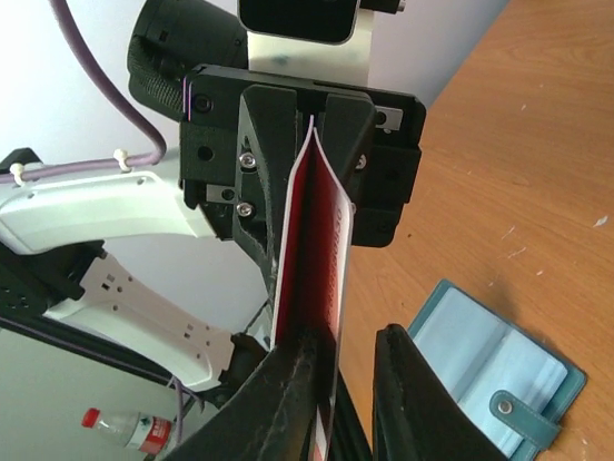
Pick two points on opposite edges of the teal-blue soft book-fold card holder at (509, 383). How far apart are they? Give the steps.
Real span ≈ 14.0 cm
Opposite edges: (411, 324), (558, 422)
Span in the image = √((558 - 411)² + (422 - 324)²) = 177 px
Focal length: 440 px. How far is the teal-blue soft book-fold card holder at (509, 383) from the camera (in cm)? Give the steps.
Depth = focal length · real span / span in the image = 440 · 14.0 / 177 = 34.8 cm
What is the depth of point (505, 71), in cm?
64.0
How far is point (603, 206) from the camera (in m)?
0.393
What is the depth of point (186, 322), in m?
0.490
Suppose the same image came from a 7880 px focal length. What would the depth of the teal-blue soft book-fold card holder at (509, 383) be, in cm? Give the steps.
Depth = focal length · real span / span in the image = 7880 · 14.0 / 177 = 623.3 cm
